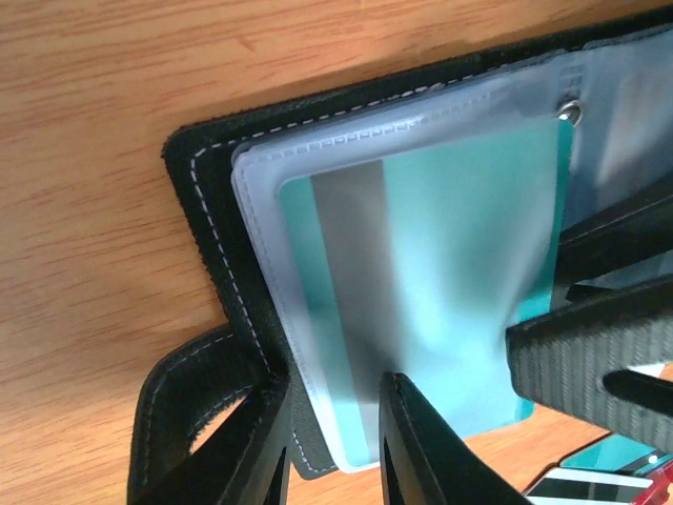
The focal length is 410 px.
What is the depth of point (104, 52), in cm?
5.9
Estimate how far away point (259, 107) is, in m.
0.069
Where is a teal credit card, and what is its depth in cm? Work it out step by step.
Pixel: (424, 247)
Endpoints: (311, 327), (553, 266)
Apparent size = √((553 - 311)² + (327 - 266)²) = 250 px
True size ≈ 5.4 cm
Depth = focal length · true size / apparent size = 410 · 5.4 / 250 = 8.9 cm
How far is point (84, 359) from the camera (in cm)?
8.3
